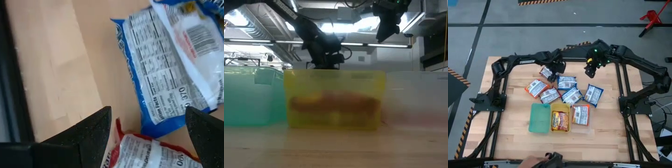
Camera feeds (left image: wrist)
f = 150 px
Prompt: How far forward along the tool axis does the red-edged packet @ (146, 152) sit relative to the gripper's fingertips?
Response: 0.013m

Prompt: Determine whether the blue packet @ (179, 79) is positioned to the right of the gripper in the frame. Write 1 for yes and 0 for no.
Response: 1

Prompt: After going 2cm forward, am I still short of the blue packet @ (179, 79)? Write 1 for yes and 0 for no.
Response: 1

